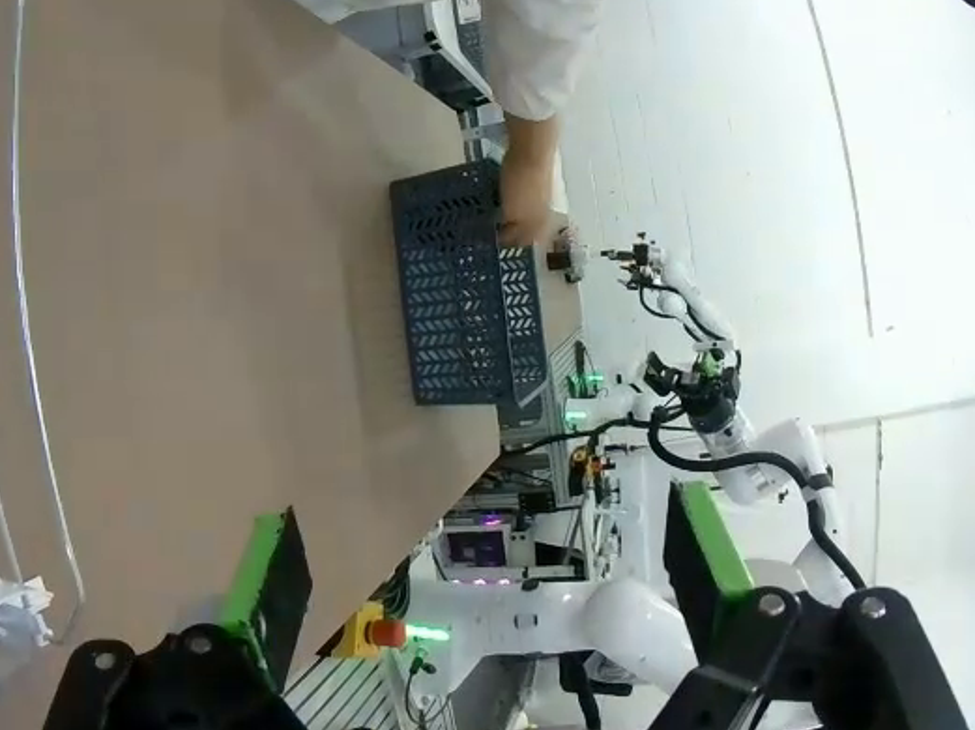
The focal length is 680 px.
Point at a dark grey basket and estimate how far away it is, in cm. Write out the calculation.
Position in the image: (470, 291)
Opposite edges: (455, 168), (483, 404)
Size in pixels = √((483 − 455)² + (404 − 168)²) = 238 px
Physical size ≈ 27.1 cm
Depth = focal length × physical size / size in pixels = 680 × 27.1 / 238 = 77.4 cm
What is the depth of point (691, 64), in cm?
386.5
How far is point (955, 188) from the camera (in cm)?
337.8
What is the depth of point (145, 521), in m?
0.367
